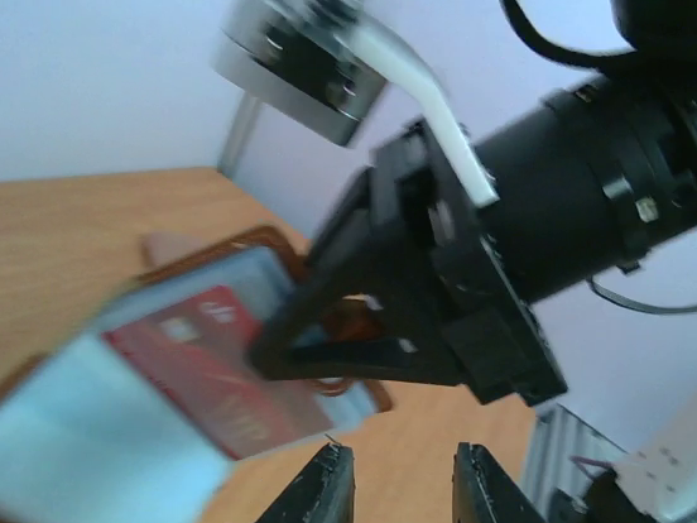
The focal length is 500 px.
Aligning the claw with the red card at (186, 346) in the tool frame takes 8.2 cm left and 2.5 cm down.
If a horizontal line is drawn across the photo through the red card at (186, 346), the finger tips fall below it.
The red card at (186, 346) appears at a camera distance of 18.3 cm.
